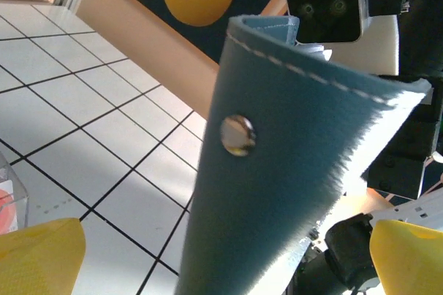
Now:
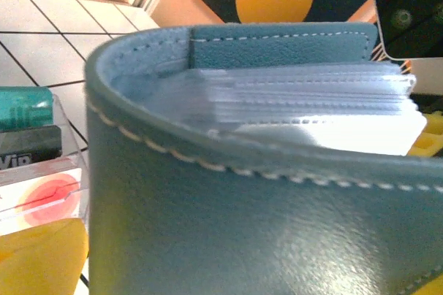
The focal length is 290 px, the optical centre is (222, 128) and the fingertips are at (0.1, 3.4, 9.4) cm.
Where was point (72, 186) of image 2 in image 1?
[3, 200]
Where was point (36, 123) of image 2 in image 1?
out of view
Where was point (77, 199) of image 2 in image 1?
[13, 211]
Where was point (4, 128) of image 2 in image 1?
out of view
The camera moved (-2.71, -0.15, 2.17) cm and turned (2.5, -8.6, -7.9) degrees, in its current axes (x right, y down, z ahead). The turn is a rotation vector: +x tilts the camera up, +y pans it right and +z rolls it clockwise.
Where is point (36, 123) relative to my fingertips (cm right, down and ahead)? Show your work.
Match in image 1: out of view, so can't triangulate
Depth ≈ 26.2 cm
Right of the camera = (x - centre x) * depth / focal length = (36 - 222) * 26.2 / 290 = -16.8 cm
Down from the camera = (y - centre y) * depth / focal length = (123 - 128) * 26.2 / 290 = -0.5 cm
From the fingertips = (right, down, depth) - fingertips = (-16.8, -0.5, 26.2) - (0.1, 3.4, 9.4) = (-16.9, -3.9, 16.8) cm
Is that point where the fingertips would close? no
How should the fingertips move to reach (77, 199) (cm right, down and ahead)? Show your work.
Match in image 1: (13, 211)
Lens distortion: small, but the point shifts too little to triangulate reliably
Depth ≈ 26.2 cm
Right of the camera = (x - centre x) * depth / focal length = (77 - 222) * 26.2 / 290 = -13.1 cm
Down from the camera = (y - centre y) * depth / focal length = (199 - 128) * 26.2 / 290 = 6.4 cm
From the fingertips = (right, down, depth) - fingertips = (-13.1, 6.4, 26.2) - (0.1, 3.4, 9.4) = (-13.2, 3.0, 16.8) cm
Is that point where the fingertips would close? no
